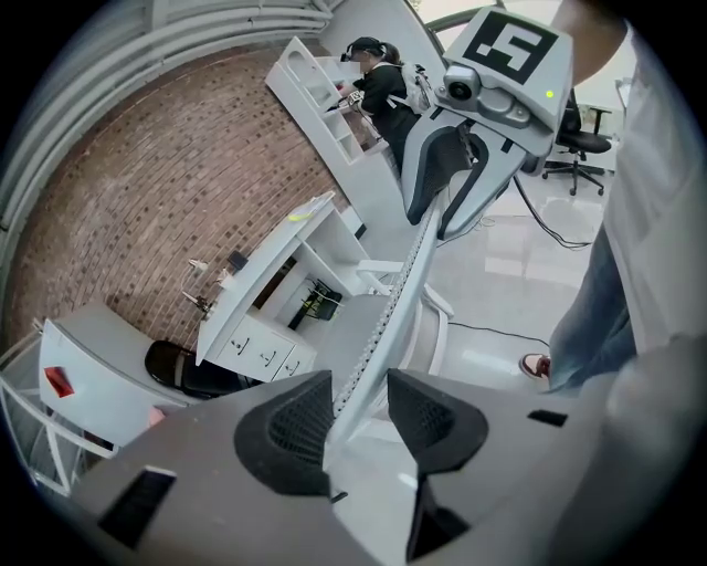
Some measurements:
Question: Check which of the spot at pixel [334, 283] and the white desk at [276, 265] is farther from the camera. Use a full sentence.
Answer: In this photo, of the spot at pixel [334, 283] and the white desk at [276, 265], the more distant one is the spot at pixel [334, 283].

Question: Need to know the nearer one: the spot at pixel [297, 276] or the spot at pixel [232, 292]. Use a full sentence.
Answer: In the comparison between the spot at pixel [297, 276] and the spot at pixel [232, 292], the closer to the camera is the spot at pixel [232, 292].

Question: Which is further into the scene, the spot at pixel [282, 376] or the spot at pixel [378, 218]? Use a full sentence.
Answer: Between the spot at pixel [282, 376] and the spot at pixel [378, 218], the object deeper in the scene is the spot at pixel [378, 218].

